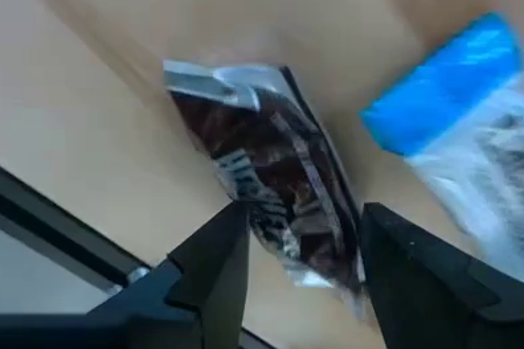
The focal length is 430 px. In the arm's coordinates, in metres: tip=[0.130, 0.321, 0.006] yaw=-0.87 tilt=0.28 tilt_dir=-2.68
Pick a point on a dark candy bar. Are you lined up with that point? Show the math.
Dark candy bar: pixel (283, 188)
Spot straight below the gripper: (316, 226)
Offset right in the image ≈ -0.008 m
Offset up in the image ≈ 0.013 m
Image right, in the arm's axes = (cos(yaw), sin(yaw)) = (cos(-0.87), sin(-0.87)) = (0.645, -0.764)
Image up, in the arm's axes = (-sin(yaw), cos(yaw)) = (0.764, 0.645)
Move = offset right × image right + offset up × image up = -0.008 × (0.645, -0.764) + 0.013 × (0.764, 0.645) = (0.005, 0.014) m
Goal = tip + move = (0.130, 0.321) + (0.005, 0.014) = (0.135, 0.335) m
Distance to move = √(0.005² + 0.014²) = 0.015 m
Lined up (within 0.02 m)? 0.015 < 0.02, so yes
